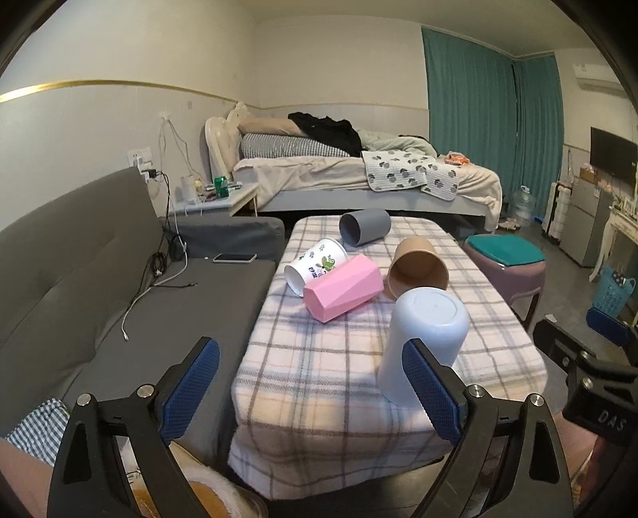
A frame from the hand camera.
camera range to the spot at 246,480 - 23.8 cm.
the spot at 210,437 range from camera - 33.2 cm.
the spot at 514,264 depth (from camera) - 49.2 cm.
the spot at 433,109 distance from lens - 227.8 cm.
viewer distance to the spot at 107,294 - 58.2 cm.
